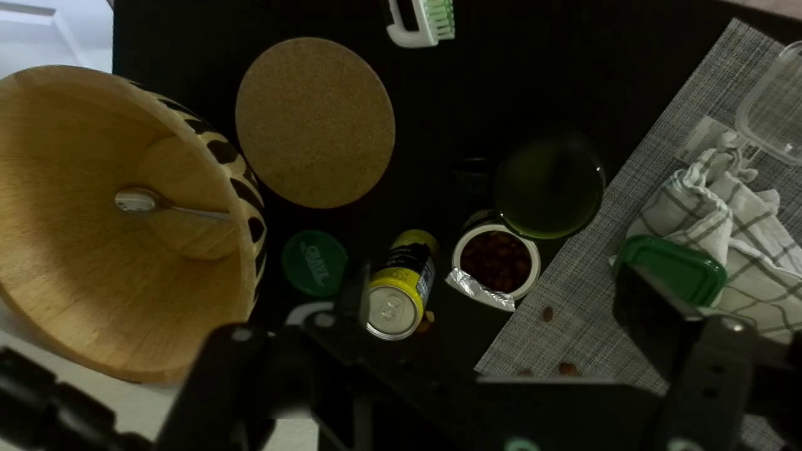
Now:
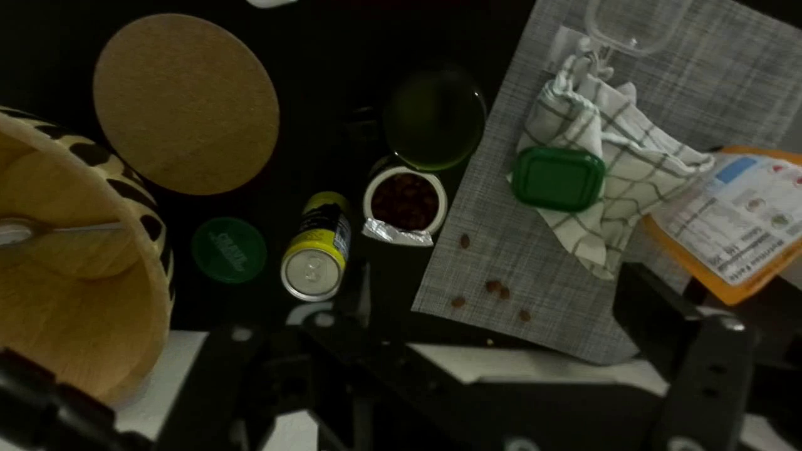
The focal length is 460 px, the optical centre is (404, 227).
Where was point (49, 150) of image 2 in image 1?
[190, 141]
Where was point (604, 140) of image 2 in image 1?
[731, 247]
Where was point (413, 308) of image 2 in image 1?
[477, 368]
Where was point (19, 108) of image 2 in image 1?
[176, 99]
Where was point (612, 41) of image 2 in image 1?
[762, 141]
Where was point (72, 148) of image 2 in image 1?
[210, 144]
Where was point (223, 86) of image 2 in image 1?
[349, 112]
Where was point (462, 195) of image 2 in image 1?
[555, 266]
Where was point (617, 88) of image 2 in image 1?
[758, 193]
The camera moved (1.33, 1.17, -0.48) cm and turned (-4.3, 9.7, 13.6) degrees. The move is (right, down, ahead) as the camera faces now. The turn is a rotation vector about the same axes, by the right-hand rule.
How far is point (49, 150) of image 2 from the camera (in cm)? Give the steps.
Match in image 1: (190, 141)
Lens distortion: small
With the camera's turn undone = (190, 141) rotated by (4.3, -9.7, -13.6) degrees = (62, 163)
Shift in x = 62 - 49 = 13 px
Pixels from centre = 62 - 404 = -342 px
Depth = (focal length × move right - pixels from centre × move ahead) / shift = (460 × 1.33 - (-342) × (-0.48)) / 13 = (611.8 - 164.16) / 13 = 447.64 / 13 = 34.4 cm
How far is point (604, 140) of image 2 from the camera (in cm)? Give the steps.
Match in image 1: (731, 247)
Lens distortion: small
With the camera's turn undone = (731, 247) rotated by (4.3, -9.7, -13.6) degrees = (620, 151)
Shift in x = 620 - 604 = 16 px
Pixels from centre = 620 - 404 = 216 px
Depth = (focal length × move right - pixels from centre × move ahead) / shift = (460 × 1.33 - 216 × (-0.48)) / 16 = (611.8 - (-103.68)) / 16 = 715.48 / 16 = 44.7 cm
